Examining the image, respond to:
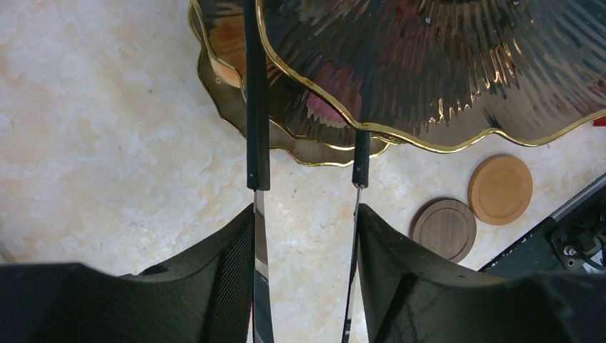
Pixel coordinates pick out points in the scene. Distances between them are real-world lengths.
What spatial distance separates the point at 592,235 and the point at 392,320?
48.7 cm

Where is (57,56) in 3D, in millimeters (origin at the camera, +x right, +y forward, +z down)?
(-231, 282, -106)

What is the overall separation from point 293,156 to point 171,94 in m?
0.137

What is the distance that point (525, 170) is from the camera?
38.7cm

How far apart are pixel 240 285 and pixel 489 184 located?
37.4 centimetres

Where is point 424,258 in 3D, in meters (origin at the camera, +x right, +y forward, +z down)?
(0.032, 0.084, 0.024)

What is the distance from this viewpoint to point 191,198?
12.67 inches

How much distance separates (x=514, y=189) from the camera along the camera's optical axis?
0.388 m

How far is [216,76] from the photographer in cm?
27.4

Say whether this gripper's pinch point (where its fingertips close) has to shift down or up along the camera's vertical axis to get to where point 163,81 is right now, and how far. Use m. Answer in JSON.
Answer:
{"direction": "up", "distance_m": 0.108}

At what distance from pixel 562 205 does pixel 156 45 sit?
53.2cm

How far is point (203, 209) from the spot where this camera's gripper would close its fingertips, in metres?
0.209

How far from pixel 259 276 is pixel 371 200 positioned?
9.84 inches

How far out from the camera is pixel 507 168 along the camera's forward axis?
1.254 ft

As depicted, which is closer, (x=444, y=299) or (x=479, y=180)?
(x=444, y=299)

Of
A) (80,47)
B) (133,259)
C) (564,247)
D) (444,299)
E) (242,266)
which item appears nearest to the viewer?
(444,299)

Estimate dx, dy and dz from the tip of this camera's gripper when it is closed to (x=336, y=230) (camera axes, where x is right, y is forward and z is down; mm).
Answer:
(33, 208, 49)

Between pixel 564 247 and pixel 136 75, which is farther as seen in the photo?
pixel 564 247

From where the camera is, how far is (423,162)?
366 mm

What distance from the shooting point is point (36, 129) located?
28.6 cm

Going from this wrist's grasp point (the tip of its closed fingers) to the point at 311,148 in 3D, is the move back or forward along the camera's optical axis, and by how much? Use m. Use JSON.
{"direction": "forward", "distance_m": 0.157}

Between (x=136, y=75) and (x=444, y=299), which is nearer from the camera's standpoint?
(x=444, y=299)

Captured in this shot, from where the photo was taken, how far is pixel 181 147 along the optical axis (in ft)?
1.027

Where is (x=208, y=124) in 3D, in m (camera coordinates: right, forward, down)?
(-0.102, 0.315, -0.048)

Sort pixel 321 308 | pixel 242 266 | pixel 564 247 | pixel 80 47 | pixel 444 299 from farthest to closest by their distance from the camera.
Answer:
pixel 564 247
pixel 321 308
pixel 80 47
pixel 242 266
pixel 444 299

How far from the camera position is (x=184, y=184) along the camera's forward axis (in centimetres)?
31.8

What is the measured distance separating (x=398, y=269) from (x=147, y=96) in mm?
302
